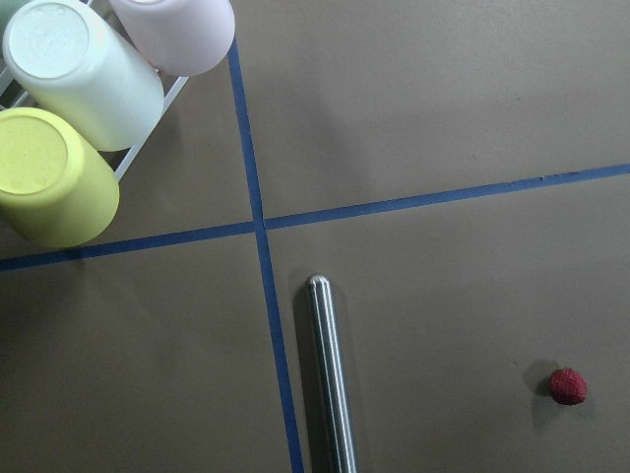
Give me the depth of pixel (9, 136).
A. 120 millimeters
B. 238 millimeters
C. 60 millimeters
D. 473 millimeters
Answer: B
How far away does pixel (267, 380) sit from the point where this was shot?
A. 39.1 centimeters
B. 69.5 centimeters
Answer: A
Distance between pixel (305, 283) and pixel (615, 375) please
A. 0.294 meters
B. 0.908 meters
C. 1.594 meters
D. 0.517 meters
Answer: A
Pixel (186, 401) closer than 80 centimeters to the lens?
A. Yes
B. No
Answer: A
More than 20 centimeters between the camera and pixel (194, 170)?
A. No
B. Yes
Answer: B
